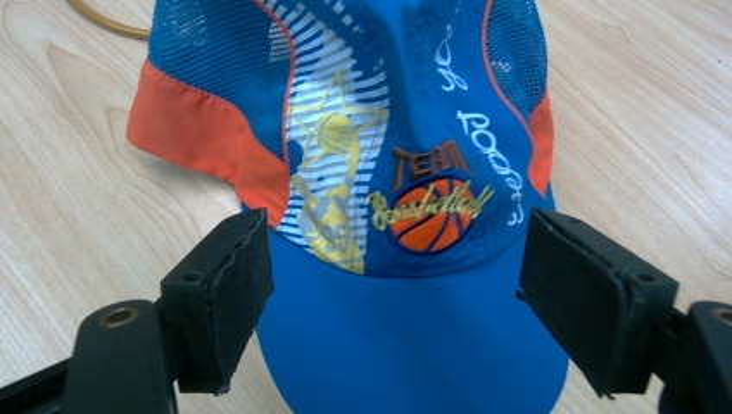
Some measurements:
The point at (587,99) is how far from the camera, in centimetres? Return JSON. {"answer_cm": 23.1}
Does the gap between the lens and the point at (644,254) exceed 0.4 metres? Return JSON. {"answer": false}
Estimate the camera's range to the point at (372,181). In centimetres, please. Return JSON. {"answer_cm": 14.0}
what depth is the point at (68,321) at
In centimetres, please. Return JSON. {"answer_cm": 16.1}
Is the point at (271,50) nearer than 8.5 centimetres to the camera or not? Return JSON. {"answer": false}
